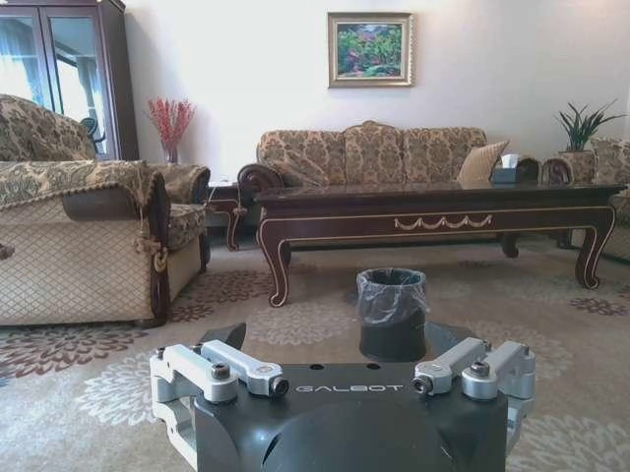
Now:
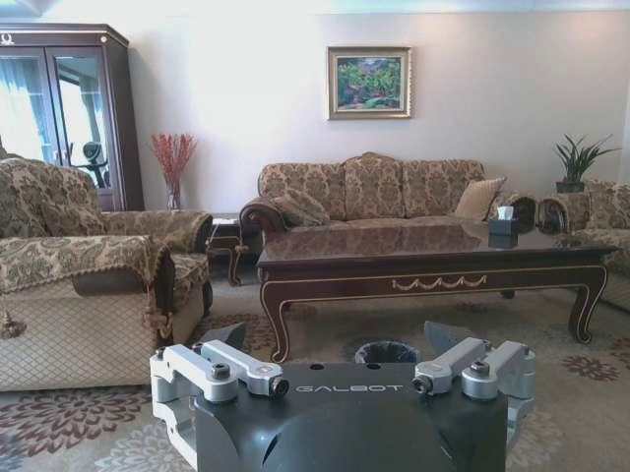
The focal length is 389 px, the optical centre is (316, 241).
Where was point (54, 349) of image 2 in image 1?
[44, 281]
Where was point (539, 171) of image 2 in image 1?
[542, 141]
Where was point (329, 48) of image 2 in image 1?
[329, 14]
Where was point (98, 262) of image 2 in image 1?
[89, 180]
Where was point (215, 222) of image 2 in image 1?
[212, 185]
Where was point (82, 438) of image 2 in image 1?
[72, 363]
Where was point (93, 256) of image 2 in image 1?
[83, 174]
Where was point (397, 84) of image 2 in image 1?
[397, 51]
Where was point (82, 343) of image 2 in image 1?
[73, 275]
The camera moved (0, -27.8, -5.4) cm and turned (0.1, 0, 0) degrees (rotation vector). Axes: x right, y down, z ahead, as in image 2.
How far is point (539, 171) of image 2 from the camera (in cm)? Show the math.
In image 1: (542, 141)
Lens distortion: small
Corrected for the turn = (542, 141) rotated by (-0.1, 0, 0) degrees = (542, 142)
Disparity in y = 142 - 171 = -29 px
Pixels from centre = 142 - 241 = -99 px
Depth = (focal length × move down - pixels from centre × move ahead) / disparity = (389 × (-27.8) - (-99) × (-5.4)) / (-29) = (-10814.2 - 534.6) / (-29) = -11348.8 / (-29) = 391.3 cm
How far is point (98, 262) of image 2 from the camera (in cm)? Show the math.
In image 1: (89, 180)
Lens distortion: small
Corrected for the turn = (89, 180) rotated by (-0.1, 0, 0) degrees = (89, 181)
Disparity in y = 181 - 262 = -81 px
Pixels from centre = 181 - 241 = -60 px
Depth = (focal length × move down - pixels from centre × move ahead) / disparity = (389 × (-27.8) - (-60) × (-5.4)) / (-81) = (-10814.2 - 324) / (-81) = -11138.2 / (-81) = 137.5 cm
